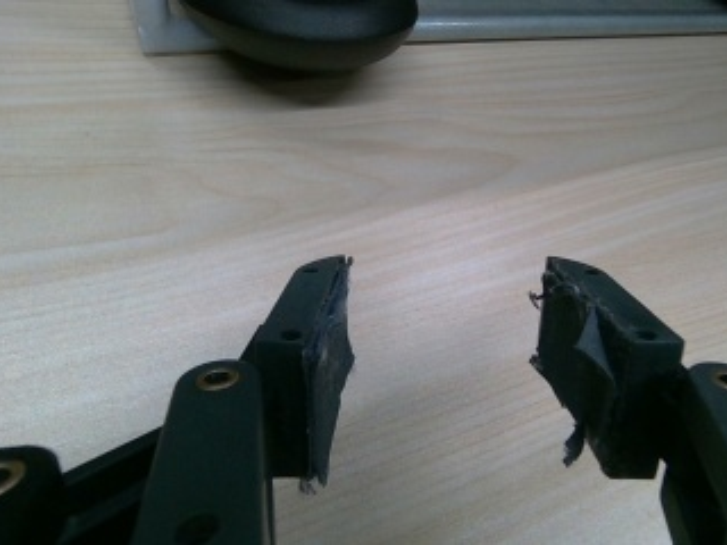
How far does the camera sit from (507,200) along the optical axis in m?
0.17

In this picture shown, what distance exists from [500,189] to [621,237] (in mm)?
48

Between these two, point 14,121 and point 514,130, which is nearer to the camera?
point 14,121

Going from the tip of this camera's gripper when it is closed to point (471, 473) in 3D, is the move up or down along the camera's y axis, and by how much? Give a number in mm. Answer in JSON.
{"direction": "down", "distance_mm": 41}

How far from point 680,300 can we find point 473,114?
10.8 cm

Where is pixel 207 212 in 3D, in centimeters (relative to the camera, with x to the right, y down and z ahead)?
(-4.5, -1.8, 14.9)

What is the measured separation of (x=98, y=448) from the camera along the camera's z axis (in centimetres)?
10.5

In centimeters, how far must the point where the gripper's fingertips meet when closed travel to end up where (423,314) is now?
2.9

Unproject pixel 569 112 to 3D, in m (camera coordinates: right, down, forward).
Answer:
(0.095, -0.074, 0.218)

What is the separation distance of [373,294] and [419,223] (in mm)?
34

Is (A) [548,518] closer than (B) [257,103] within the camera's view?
Yes

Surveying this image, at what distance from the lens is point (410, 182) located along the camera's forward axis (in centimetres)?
17.1

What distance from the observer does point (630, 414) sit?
6.9 centimetres

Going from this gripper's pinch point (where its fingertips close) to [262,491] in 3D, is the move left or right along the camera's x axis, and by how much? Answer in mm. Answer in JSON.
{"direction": "left", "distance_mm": 30}

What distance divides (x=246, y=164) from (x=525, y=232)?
9.7 cm

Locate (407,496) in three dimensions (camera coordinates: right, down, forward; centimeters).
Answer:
(1.0, 5.0, 10.9)

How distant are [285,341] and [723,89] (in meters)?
0.32

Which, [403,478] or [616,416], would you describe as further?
[403,478]

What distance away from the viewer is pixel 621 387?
0.226 feet

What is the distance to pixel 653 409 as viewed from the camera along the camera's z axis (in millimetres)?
69

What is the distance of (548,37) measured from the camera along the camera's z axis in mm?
256

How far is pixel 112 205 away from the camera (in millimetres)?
144

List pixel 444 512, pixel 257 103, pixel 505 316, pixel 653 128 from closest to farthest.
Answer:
1. pixel 444 512
2. pixel 505 316
3. pixel 257 103
4. pixel 653 128

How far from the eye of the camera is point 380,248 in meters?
0.15

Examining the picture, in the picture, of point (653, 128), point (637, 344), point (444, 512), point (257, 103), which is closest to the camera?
point (637, 344)

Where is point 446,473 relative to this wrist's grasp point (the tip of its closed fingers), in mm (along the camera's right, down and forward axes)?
(0, 41, 3)

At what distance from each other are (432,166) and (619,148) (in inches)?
3.71
